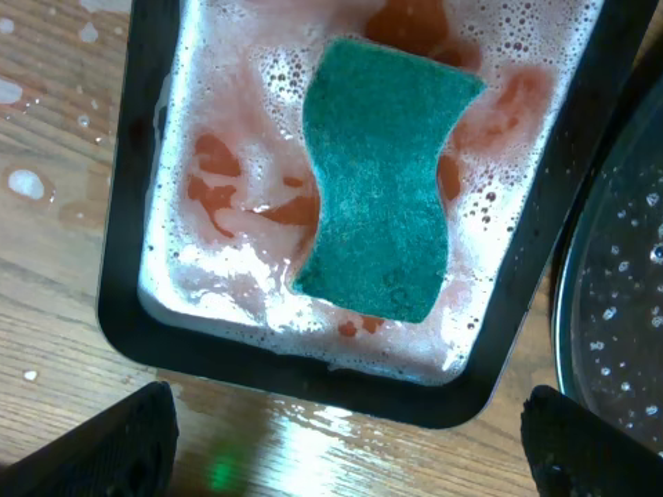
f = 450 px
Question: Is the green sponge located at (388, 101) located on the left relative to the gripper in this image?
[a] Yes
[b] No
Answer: [b] No

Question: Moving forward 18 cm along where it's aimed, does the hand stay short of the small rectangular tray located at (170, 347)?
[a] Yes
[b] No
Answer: [b] No

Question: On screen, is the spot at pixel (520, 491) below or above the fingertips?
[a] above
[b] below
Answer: [b] below

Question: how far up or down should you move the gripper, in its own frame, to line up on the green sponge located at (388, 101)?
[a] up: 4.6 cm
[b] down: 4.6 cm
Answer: [a] up: 4.6 cm

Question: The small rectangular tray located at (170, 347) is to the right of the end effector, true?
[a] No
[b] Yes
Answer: [a] No

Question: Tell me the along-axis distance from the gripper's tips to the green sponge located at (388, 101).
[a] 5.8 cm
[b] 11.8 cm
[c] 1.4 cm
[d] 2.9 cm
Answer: [b] 11.8 cm

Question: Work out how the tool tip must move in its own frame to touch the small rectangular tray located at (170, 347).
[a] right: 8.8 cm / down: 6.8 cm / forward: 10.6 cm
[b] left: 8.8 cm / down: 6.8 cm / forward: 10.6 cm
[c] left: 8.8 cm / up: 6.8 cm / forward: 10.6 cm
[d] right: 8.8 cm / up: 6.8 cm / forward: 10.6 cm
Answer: [b] left: 8.8 cm / down: 6.8 cm / forward: 10.6 cm

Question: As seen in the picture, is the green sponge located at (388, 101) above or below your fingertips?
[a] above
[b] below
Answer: [a] above

